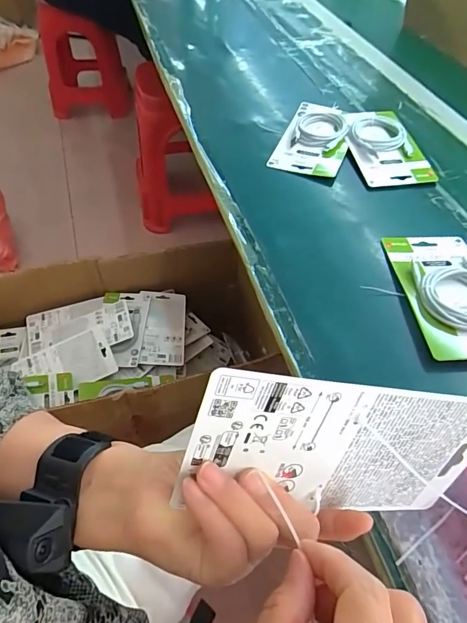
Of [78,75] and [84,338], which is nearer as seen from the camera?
[84,338]

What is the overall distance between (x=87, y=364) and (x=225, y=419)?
634 mm

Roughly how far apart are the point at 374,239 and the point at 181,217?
115.5cm

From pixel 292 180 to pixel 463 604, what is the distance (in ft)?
1.630

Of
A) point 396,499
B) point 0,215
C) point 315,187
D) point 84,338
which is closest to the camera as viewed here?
point 396,499

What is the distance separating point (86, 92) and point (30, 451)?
222.8 cm

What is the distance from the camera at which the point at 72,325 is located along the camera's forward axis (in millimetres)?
833

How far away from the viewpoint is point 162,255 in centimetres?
85.3

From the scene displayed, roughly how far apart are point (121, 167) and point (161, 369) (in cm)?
126.8

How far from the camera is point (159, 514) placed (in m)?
0.235

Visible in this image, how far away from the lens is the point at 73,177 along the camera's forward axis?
192.2cm

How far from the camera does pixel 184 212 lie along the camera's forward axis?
5.103ft

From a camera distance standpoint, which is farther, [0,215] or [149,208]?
[149,208]

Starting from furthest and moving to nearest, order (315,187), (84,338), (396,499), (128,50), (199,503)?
(128,50) > (84,338) > (315,187) > (396,499) > (199,503)

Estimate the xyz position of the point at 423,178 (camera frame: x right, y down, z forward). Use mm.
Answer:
(262, -183, 570)

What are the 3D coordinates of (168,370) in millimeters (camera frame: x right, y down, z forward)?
(-131, 118, 829)

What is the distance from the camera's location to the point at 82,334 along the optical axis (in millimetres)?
795

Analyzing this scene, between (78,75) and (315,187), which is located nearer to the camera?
(315,187)

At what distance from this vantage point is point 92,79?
2.096 meters

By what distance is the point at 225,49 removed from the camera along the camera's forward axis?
90.7 centimetres

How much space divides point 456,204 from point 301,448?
0.473 metres

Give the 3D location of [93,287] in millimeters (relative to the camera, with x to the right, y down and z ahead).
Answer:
(-296, -51, 871)

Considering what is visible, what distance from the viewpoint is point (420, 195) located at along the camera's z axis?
1.835 feet
